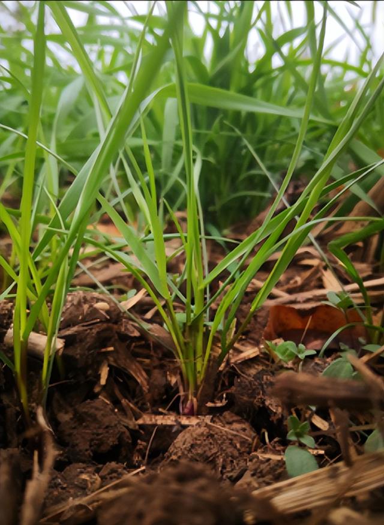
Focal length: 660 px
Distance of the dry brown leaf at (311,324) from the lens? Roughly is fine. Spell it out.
three hundred fifty-eight millimetres

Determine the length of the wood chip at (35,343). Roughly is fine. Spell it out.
twenty-nine millimetres

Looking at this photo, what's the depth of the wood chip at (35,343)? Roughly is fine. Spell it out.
three hundred thirteen millimetres

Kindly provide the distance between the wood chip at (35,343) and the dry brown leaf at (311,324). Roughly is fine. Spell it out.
one hundred forty-six millimetres

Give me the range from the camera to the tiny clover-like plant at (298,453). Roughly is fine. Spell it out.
two hundred sixty-nine millimetres

